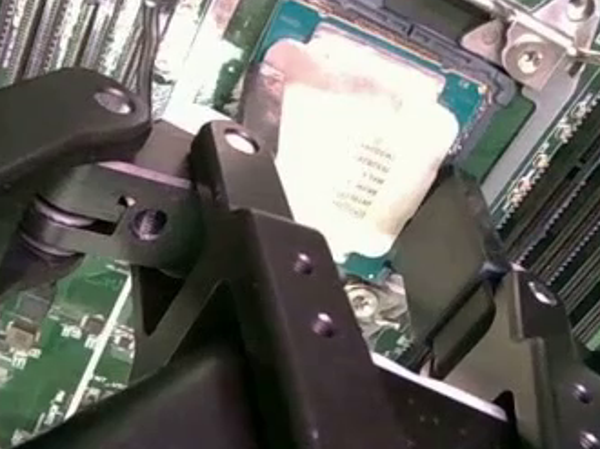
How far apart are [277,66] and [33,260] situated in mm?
62

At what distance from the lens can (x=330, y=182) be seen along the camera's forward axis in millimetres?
156

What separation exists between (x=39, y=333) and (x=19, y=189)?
0.114m

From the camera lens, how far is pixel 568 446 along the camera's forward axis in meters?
0.086

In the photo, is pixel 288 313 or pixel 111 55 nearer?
pixel 288 313

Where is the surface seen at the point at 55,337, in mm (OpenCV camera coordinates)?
(-66, 31, 197)

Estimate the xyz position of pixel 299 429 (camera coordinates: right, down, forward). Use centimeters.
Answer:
(0.0, 2.0, 6.9)

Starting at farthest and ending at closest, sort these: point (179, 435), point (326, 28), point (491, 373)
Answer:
1. point (326, 28)
2. point (491, 373)
3. point (179, 435)

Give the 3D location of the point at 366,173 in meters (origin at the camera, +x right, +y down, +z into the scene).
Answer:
(0.014, -0.011, 0.155)

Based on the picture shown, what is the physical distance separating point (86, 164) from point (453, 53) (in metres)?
0.079

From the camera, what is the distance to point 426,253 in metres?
0.149

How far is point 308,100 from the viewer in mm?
147

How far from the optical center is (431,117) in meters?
0.148

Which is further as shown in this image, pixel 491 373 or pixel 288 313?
pixel 491 373

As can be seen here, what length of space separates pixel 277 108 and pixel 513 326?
63mm

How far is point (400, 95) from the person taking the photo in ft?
0.480

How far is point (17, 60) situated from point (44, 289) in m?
0.065

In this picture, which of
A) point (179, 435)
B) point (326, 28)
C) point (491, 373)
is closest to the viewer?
point (179, 435)

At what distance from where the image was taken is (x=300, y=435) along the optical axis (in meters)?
0.069

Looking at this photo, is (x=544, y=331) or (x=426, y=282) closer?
(x=544, y=331)

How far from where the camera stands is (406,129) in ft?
0.493

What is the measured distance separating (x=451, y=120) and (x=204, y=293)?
73 mm

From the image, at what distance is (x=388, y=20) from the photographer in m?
0.142
